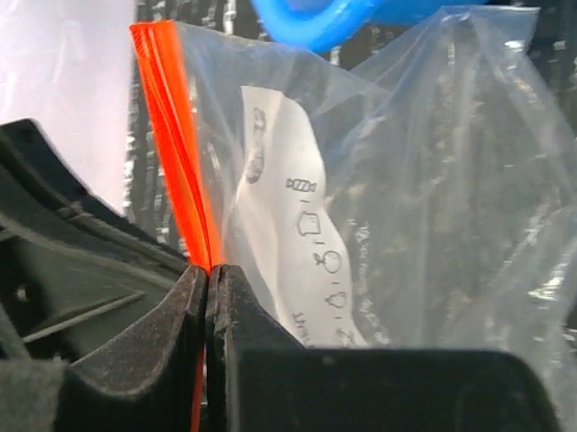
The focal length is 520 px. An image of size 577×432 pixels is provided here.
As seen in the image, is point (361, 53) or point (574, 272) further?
point (361, 53)

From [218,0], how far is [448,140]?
0.296 m

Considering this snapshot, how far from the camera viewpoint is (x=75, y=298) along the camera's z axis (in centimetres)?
17.8

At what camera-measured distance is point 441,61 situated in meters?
0.338

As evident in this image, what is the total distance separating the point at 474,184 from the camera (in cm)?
33.1

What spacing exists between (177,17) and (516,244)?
43.2 centimetres

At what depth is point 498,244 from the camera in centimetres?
32.2

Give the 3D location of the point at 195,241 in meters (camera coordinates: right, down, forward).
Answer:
(-0.026, 0.007, 0.144)

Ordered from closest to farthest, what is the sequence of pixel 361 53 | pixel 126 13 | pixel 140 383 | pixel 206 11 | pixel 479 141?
pixel 140 383 → pixel 479 141 → pixel 361 53 → pixel 206 11 → pixel 126 13

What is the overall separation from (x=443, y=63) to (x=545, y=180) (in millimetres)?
96

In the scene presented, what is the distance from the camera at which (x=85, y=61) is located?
2.098 ft

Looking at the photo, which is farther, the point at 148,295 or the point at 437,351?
the point at 148,295

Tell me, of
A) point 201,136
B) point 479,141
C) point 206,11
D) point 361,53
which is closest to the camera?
point 201,136

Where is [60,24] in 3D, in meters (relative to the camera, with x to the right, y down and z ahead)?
(-0.281, -0.236, 0.611)

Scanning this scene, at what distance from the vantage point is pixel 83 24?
628 mm

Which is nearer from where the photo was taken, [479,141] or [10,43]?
[479,141]

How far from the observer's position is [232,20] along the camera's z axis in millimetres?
495

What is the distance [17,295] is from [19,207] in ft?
0.103

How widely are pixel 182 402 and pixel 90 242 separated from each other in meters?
0.106

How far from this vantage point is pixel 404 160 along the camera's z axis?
34.7 cm

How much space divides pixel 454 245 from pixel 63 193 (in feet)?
0.792

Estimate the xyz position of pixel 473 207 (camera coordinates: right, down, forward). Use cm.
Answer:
(11.3, -0.5, 33.1)

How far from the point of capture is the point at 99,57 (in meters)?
0.651
